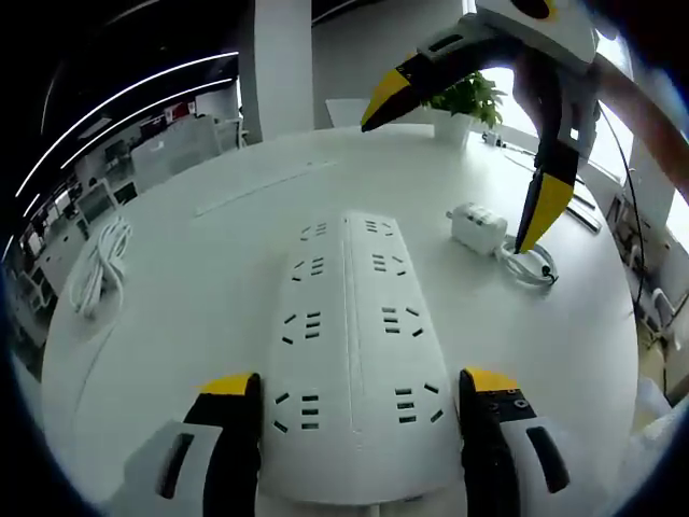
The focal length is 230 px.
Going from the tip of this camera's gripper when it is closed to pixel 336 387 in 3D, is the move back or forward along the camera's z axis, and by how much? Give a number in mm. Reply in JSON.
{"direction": "back", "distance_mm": 38}

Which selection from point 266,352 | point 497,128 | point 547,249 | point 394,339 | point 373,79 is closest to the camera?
point 394,339

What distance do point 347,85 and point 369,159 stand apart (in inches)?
113.58

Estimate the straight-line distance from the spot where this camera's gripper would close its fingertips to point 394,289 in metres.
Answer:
0.047

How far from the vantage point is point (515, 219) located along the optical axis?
0.850ft

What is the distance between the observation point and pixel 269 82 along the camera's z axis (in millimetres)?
1657

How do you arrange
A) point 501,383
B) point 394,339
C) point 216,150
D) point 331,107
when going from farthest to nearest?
point 331,107
point 216,150
point 394,339
point 501,383

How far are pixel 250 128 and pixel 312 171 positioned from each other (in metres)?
2.524

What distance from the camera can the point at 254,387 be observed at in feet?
0.286

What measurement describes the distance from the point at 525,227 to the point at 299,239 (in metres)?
0.155

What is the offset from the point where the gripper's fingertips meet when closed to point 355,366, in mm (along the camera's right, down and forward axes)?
(3, -8, -32)

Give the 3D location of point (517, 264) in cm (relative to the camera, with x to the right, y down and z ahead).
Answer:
(15.2, -0.4, 17.3)

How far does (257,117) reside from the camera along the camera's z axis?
1.892 metres

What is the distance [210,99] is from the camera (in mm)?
3585

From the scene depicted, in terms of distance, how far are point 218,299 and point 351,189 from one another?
0.775 feet

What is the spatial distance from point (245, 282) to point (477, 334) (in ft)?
0.606

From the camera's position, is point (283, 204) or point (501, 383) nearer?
point (501, 383)

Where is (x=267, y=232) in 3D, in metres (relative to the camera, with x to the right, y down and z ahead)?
(-0.095, -0.040, 0.237)

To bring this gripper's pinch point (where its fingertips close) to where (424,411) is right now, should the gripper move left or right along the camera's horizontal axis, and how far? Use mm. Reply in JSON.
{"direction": "right", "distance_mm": 32}

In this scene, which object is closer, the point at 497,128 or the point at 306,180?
the point at 306,180

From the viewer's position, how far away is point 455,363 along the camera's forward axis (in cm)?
12.1

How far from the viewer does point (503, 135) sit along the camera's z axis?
140.8cm

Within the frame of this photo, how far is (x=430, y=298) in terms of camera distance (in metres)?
0.162

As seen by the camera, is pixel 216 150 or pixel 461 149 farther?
pixel 216 150

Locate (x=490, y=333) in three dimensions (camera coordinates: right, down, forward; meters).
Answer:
(0.096, 0.045, 0.135)

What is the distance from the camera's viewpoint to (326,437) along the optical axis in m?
0.070

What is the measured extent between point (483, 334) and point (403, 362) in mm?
78
